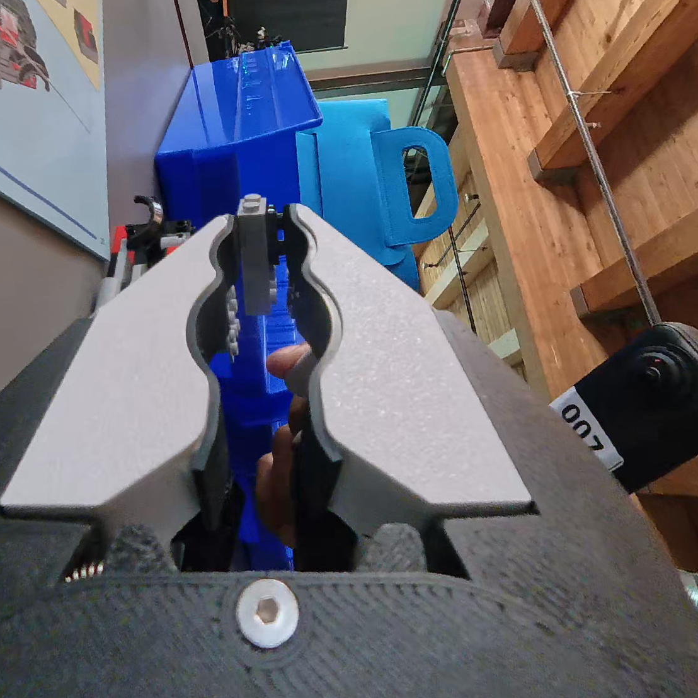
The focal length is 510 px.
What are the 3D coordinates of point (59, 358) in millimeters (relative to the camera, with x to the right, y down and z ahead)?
(-49, 1, 80)

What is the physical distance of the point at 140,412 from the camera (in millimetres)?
74

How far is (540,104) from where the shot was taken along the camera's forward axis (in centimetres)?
465.5

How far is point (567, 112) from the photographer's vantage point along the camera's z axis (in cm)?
386.3

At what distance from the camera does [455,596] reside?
0.193ft

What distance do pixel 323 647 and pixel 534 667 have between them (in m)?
0.02

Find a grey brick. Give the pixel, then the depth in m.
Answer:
(254, 255), 0.140 m

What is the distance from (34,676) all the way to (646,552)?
6.7 centimetres

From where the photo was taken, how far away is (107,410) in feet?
0.24

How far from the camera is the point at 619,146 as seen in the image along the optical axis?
388.0cm

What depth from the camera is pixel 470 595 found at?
0.06 metres

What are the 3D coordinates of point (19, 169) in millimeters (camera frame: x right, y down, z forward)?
(-87, -47, 116)

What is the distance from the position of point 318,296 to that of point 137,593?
0.06 metres

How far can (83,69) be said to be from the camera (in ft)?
0.53
